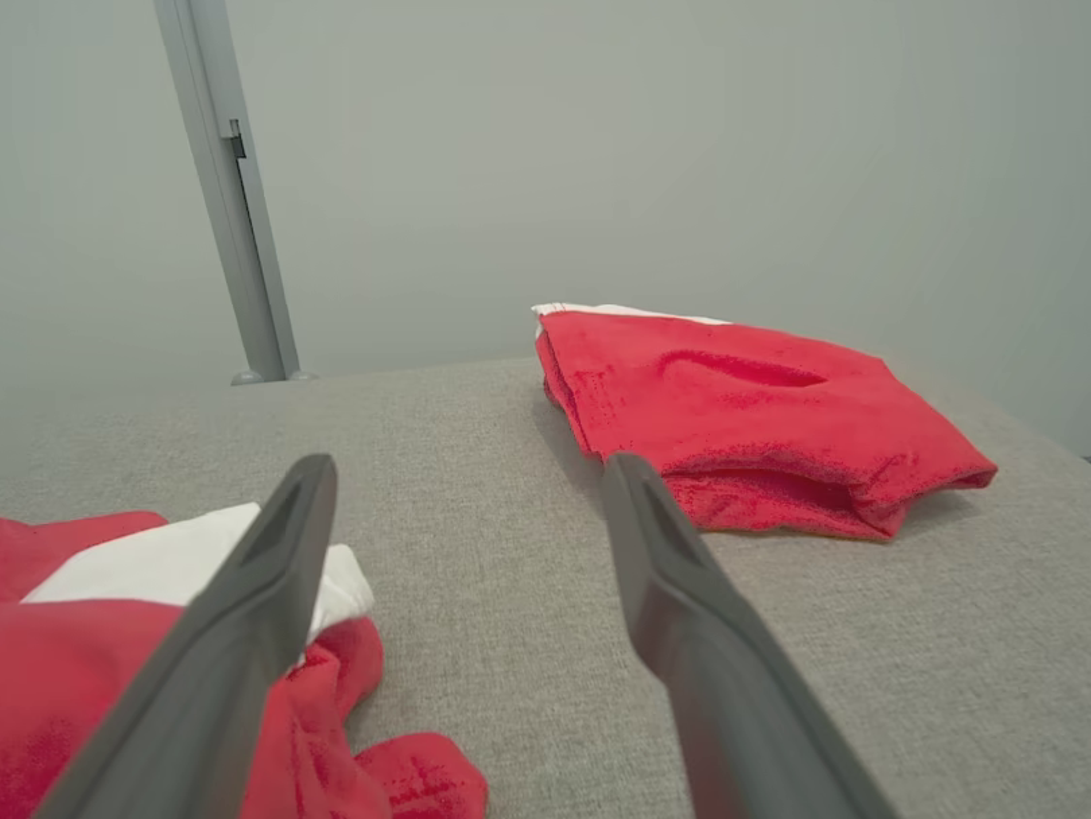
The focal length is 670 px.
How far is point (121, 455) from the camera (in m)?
0.352
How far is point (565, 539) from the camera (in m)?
0.264
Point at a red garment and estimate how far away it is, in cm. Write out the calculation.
Pixel: (777, 427)
Opposite edges: (561, 406), (989, 461)
Span in pixels = √((989 - 561)² + (461 - 406)²) = 432 px
True span ≈ 17.0 cm
Distance = focal length × true span / span in pixels = 670 × 17.0 / 432 = 26.4 cm
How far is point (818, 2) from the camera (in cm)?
59.0
